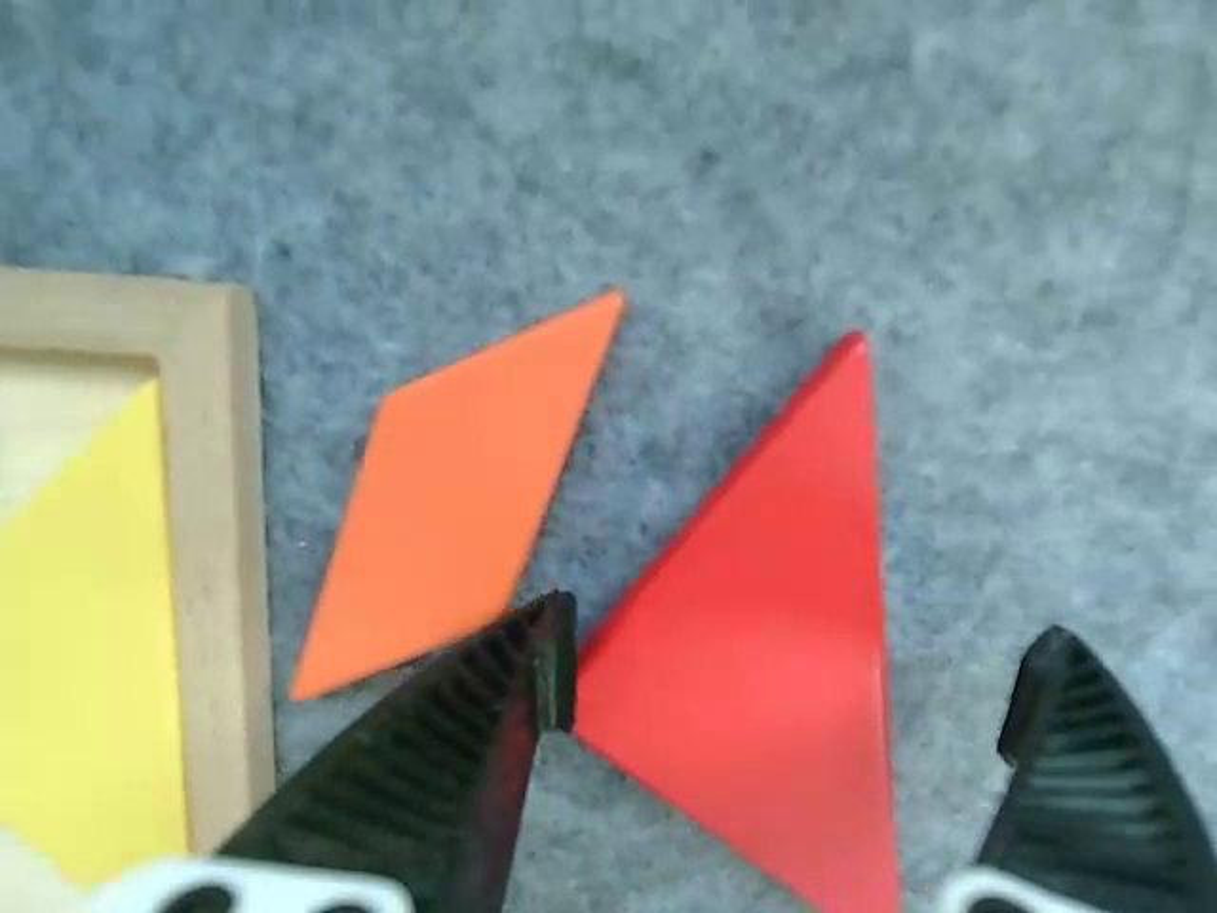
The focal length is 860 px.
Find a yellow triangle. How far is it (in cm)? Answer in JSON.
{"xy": [86, 611], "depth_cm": 12.1}
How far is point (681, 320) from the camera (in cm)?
11.7
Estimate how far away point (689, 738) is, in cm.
12.0
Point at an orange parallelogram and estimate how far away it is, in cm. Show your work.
Pixel: (455, 495)
Edges: (361, 459), (541, 527)
Size in the image = sqrt((541 - 361)**2 + (527 - 459)**2) = 192 px
True size ~ 2.6 cm
Distance = focal length * true size / size in the image = 860 * 2.6 / 192 = 11.6 cm
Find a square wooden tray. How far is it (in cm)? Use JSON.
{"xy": [221, 552], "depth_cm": 11.8}
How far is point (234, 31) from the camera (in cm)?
11.1
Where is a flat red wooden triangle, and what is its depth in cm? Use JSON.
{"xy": [792, 552], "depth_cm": 11.3}
